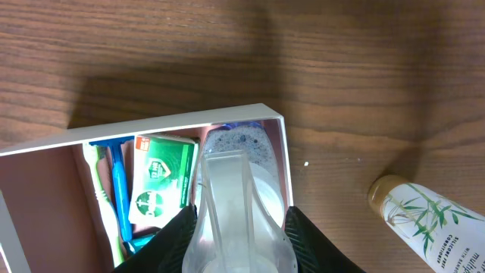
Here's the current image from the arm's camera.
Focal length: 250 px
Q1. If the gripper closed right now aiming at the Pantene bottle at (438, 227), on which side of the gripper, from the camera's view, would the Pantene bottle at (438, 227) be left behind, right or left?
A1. right

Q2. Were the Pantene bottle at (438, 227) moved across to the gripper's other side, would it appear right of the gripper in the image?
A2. no

